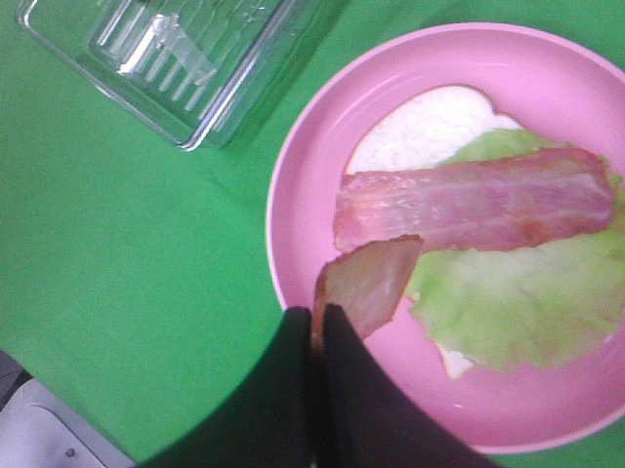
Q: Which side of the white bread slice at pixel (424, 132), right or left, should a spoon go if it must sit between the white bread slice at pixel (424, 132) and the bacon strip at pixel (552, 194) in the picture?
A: Right
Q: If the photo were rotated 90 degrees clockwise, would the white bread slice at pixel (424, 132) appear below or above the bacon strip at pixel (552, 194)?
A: Above
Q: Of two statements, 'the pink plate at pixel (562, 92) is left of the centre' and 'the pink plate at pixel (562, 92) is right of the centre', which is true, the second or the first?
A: The second
